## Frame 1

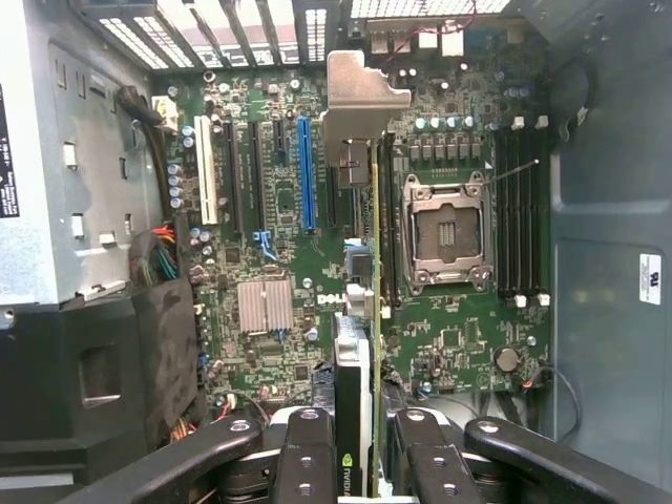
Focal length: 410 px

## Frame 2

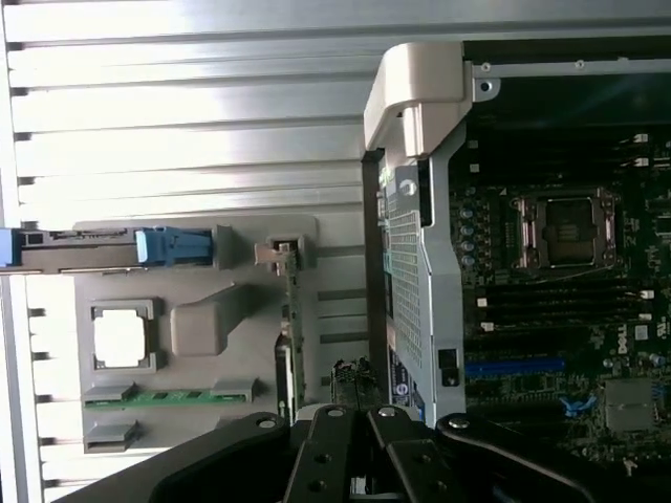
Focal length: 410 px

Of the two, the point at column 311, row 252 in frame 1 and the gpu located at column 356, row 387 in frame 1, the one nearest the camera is the gpu located at column 356, row 387 in frame 1.
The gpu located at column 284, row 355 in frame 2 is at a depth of 30.1 centimeters.
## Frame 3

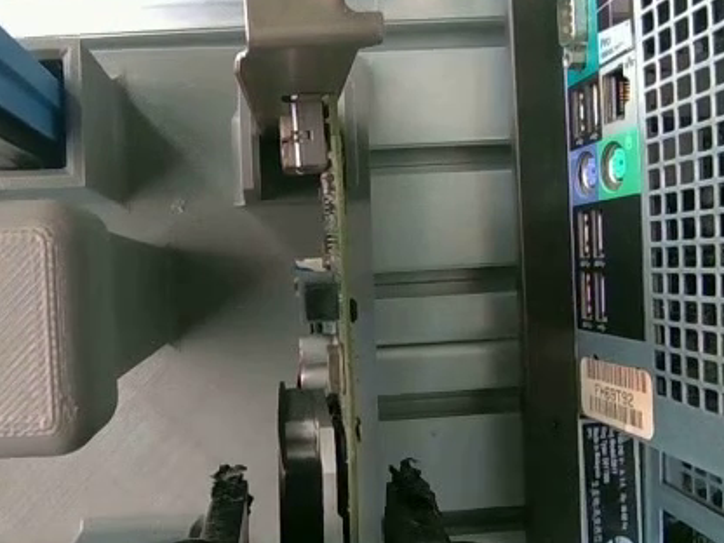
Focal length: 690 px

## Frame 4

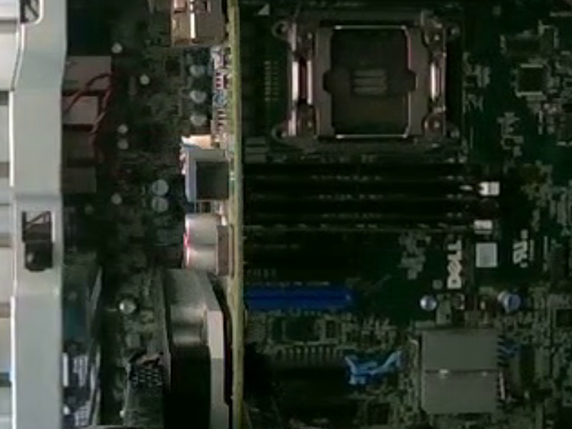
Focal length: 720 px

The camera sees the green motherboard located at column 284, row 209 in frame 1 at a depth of 34.7 centimeters.
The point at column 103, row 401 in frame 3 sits 7.9 centimeters from the camera.
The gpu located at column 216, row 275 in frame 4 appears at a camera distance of 15.5 centimeters.
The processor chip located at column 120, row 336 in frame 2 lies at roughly 35.4 centimeters from the camera.
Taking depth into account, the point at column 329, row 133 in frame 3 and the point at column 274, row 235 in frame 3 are 8.2 centimeters apart.
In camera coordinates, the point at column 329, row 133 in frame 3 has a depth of 13.8 centimeters.
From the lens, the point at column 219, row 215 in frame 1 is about 34.4 centimeters away.
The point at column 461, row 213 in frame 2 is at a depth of 35.9 centimeters.
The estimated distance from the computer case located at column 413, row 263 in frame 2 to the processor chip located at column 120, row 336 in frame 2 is 26.4 centimeters.
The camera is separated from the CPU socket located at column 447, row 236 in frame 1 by 35.1 centimeters.
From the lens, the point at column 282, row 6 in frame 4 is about 38.3 centimeters away.
